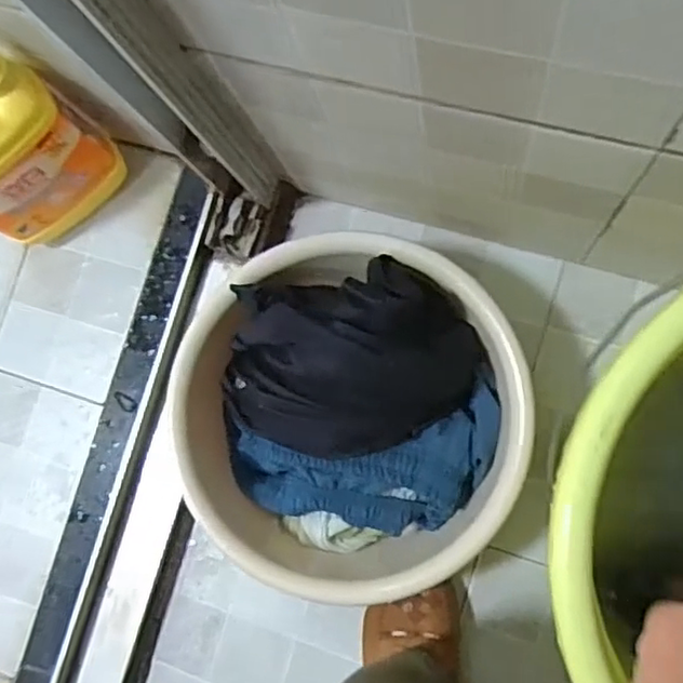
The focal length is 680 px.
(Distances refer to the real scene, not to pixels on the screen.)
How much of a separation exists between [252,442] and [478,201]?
0.304 meters

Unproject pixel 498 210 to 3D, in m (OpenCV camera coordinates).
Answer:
(0.145, -0.121, 0.628)

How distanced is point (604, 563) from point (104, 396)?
51.8 cm

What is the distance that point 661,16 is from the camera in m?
0.298

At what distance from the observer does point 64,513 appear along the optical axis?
724 mm

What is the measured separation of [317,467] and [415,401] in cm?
10.8

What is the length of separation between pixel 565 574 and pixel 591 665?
0.046 meters

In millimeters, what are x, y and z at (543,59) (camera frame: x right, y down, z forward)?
(105, -146, 357)

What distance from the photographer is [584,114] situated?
401 millimetres

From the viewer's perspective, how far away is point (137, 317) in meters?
0.738

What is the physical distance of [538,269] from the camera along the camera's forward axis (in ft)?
2.287

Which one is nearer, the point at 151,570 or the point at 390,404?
the point at 390,404

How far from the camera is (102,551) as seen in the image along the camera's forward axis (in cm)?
68.3

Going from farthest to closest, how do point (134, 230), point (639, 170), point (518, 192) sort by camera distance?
point (134, 230) → point (518, 192) → point (639, 170)

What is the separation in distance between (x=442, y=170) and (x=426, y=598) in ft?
1.300

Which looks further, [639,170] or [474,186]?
[474,186]

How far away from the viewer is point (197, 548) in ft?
2.348

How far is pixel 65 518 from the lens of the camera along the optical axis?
2.376ft

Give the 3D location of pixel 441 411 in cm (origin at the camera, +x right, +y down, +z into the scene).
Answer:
(9.0, 6.3, 61.3)

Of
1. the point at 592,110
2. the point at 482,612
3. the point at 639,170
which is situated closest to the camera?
the point at 592,110

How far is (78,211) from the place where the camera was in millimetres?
739

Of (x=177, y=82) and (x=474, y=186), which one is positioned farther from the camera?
(x=474, y=186)

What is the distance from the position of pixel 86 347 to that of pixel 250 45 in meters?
0.425
